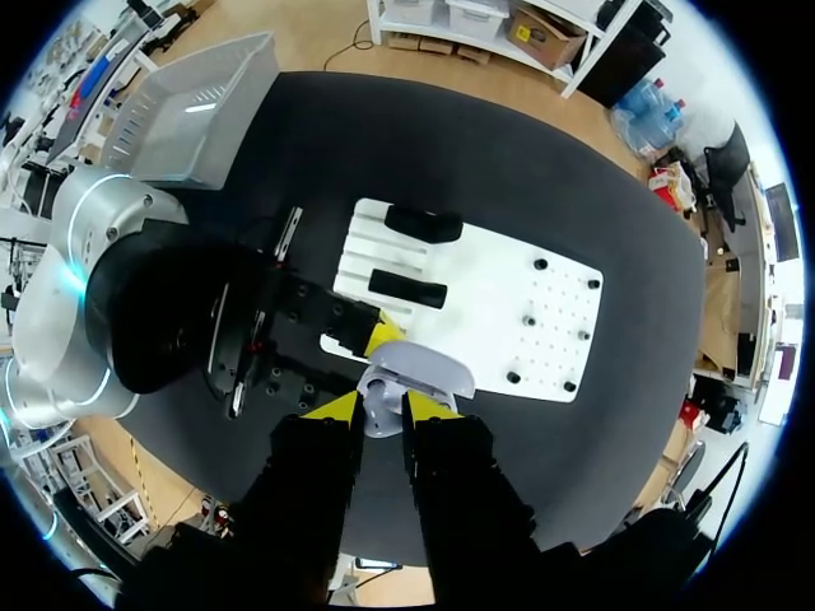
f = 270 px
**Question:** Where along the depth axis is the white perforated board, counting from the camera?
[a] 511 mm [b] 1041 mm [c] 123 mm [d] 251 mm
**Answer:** [d]

